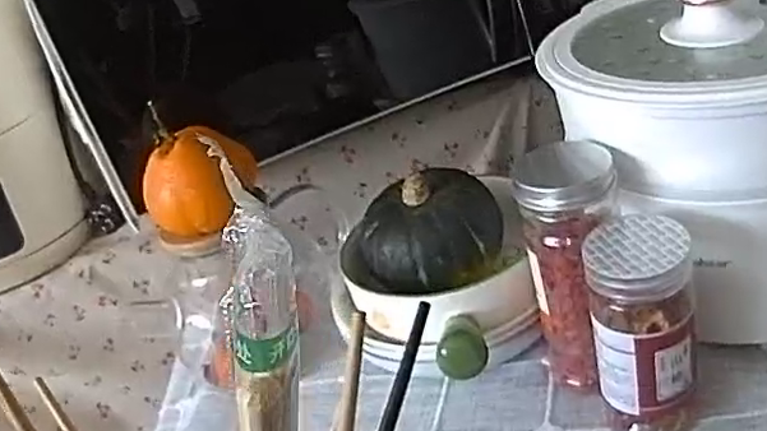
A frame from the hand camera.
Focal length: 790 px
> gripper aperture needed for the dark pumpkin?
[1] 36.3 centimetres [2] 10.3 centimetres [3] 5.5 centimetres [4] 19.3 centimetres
2
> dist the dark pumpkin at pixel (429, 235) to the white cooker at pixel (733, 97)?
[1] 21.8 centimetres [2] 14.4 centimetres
1
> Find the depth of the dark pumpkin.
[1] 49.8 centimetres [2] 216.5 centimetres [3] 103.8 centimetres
1
